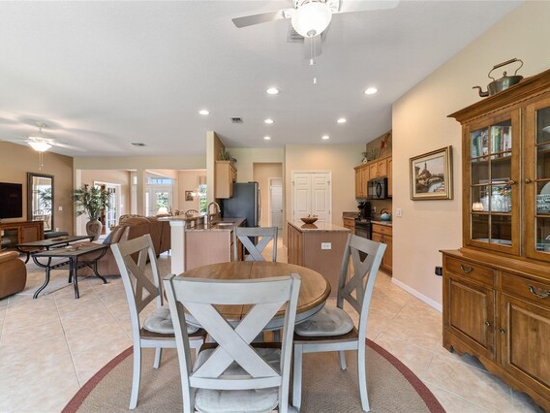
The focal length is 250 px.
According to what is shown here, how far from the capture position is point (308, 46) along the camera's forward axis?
2288mm

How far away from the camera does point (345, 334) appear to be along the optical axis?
1.49m

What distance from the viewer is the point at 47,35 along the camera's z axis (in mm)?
2024

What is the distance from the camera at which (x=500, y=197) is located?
182 cm

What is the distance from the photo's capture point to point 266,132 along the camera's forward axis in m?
5.15

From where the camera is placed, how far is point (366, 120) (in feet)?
14.8

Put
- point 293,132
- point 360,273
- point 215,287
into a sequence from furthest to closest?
point 293,132
point 360,273
point 215,287

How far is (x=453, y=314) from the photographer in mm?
2049

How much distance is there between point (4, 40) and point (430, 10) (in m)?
3.54

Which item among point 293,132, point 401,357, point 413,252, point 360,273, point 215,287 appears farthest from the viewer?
point 293,132

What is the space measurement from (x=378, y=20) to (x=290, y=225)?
2972 millimetres

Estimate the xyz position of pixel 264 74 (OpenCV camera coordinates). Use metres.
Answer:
(-0.12, -1.49, 2.80)

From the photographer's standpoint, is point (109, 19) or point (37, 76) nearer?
point (109, 19)

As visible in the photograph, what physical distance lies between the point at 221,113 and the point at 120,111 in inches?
61.8

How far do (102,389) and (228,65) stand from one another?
294 centimetres

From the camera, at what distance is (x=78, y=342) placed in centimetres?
212

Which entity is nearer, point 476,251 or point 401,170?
point 476,251

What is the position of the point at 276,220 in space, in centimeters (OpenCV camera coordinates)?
(3, 51, 908)

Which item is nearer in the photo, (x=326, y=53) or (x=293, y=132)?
(x=326, y=53)

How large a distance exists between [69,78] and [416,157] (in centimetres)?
423

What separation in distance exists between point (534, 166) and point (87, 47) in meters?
3.56

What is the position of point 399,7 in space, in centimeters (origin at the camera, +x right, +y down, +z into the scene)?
(91, -147, 190)

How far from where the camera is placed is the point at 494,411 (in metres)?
1.55
